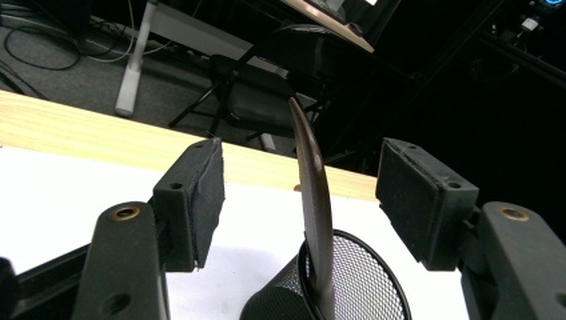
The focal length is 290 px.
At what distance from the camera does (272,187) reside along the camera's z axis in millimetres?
395

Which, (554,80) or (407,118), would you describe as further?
(407,118)

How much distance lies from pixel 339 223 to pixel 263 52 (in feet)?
2.031

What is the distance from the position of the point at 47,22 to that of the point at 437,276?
75.13 inches

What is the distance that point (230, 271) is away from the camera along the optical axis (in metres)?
0.264

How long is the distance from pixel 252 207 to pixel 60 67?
1.392m

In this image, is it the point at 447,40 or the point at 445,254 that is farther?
the point at 447,40

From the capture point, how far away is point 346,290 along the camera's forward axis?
23.6cm

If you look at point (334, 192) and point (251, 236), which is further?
point (334, 192)

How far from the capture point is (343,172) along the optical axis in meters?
0.554

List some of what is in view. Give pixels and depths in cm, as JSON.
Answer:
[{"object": "cup", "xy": [363, 283], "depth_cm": 22.7}, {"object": "utensil", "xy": [314, 200], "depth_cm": 10.6}]

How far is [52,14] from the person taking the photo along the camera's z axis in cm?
123.8

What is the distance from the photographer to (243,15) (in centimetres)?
151.1

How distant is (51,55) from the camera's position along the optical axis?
1.282 m

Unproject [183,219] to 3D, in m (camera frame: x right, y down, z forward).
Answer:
(-0.025, 0.015, 0.075)

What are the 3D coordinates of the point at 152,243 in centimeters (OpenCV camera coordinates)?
(-2.7, 1.8, 6.1)

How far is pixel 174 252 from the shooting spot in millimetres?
78

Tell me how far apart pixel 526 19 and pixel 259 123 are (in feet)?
3.349
